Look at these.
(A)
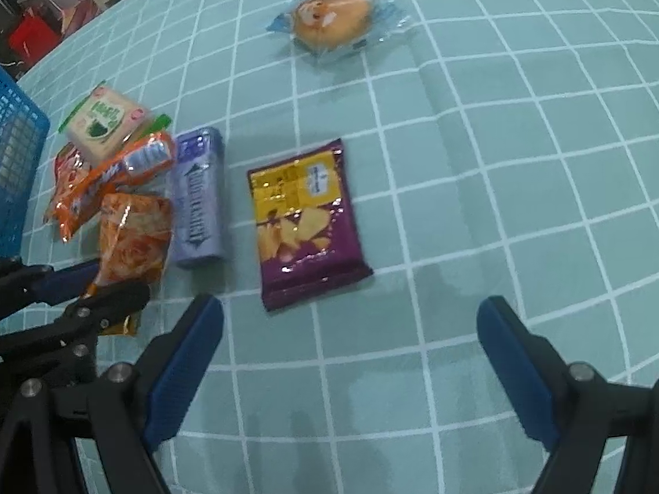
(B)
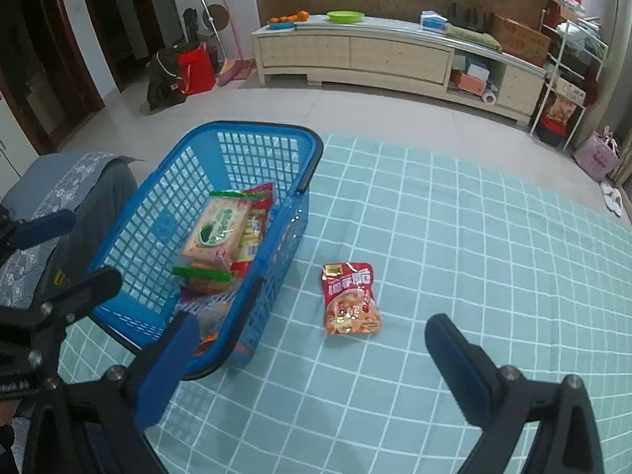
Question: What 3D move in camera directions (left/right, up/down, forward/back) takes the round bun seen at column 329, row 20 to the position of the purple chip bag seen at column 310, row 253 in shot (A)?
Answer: left: 0.2 inches, down: 4.9 inches and back: 1.4 inches

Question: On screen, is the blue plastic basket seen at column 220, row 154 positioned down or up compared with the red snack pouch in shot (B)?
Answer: up

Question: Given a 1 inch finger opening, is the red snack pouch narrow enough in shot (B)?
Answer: nope

